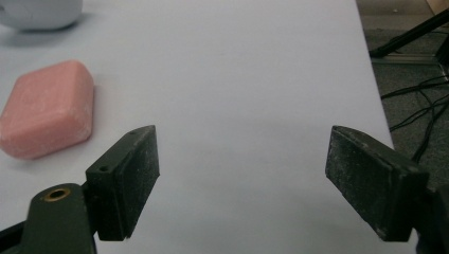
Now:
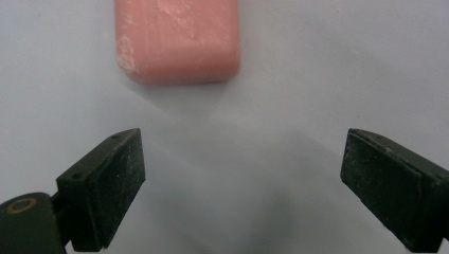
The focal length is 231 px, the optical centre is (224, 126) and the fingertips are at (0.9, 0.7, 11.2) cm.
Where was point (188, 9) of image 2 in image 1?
[42, 99]
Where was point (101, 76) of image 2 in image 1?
out of view
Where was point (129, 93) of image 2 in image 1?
[12, 172]
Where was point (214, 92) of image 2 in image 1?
[77, 151]
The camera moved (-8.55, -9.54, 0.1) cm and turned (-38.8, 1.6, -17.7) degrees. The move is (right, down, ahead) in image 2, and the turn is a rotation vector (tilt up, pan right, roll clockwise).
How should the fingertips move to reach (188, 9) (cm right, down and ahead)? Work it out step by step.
Same point in image 1: (42, 99)
Lens distortion: small
Corrected for the turn = (42, 99) rotated by (38.8, -1.6, 17.7) degrees = (-19, -222)
Disparity in y = -222 - 9 = -231 px
Pixels from centre = -222 - 126 = -348 px
Depth = (focal length · move down - pixels from centre · move ahead) / disparity = (231 · (-9.54) - (-348) · 0.1) / (-231) = (-2203.74 - (-34.8)) / (-231) = -2168.94 / (-231) = 9.4 cm
Right of the camera = (x - centre x) · depth / focal length = (188 - 224) · 9.4 / 231 = -1.5 cm
Down from the camera = (y - centre y) · depth / focal length = (9 - 126) · 9.4 / 231 = -4.8 cm
Offset = (right, down, depth) - fingertips = (-1.5, -4.8, 9.4) - (0.9, 0.7, 11.2) = (-2.4, -5.5, -1.8) cm
If I closed now, would that point be between the fingertips? no
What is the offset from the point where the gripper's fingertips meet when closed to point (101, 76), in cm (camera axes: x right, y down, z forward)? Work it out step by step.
Same point in image 1: out of view, so can't triangulate
Depth by eye ≈ 12.2 cm
Right of the camera = (x - centre x) · depth / focal length = (101 - 224) · 12.2 / 231 = -6.5 cm
Down from the camera = (y - centre y) · depth / focal length = (76 - 126) · 12.2 / 231 = -2.6 cm
Offset = (right, down, depth) - fingertips = (-6.5, -2.6, 12.2) - (0.9, 0.7, 11.2) = (-7.4, -3.3, 1.0) cm
If I closed now, would that point be between the fingertips? no
